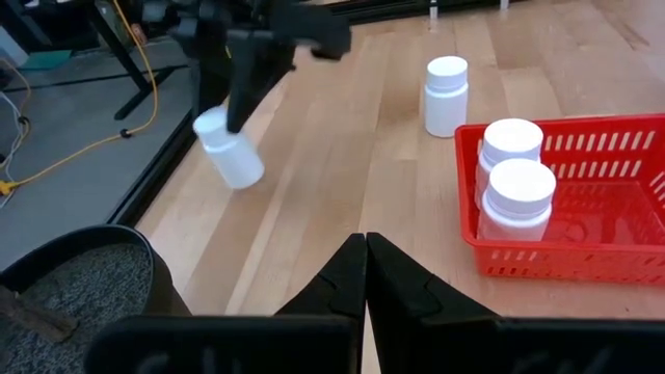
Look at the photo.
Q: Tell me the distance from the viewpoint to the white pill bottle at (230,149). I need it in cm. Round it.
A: 30 cm
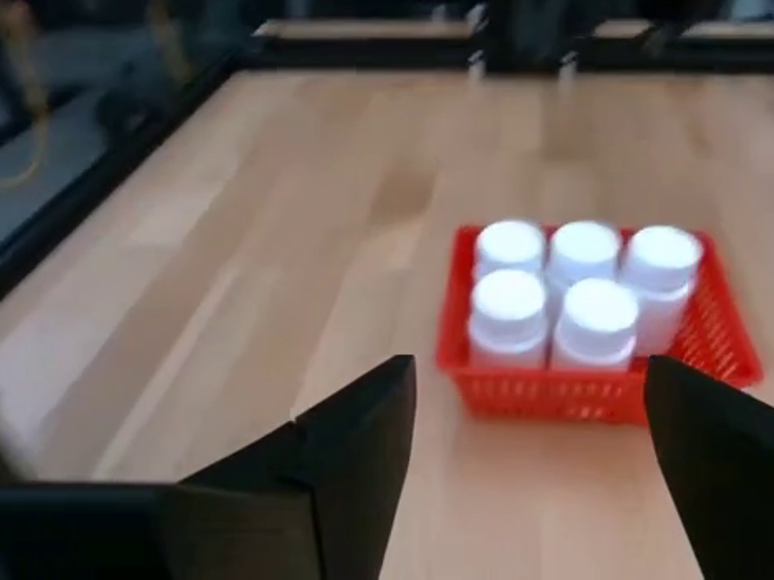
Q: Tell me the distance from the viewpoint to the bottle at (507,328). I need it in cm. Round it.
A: 25 cm
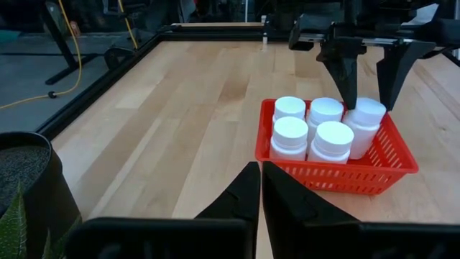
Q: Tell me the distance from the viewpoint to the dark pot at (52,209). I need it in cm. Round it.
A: 20 cm
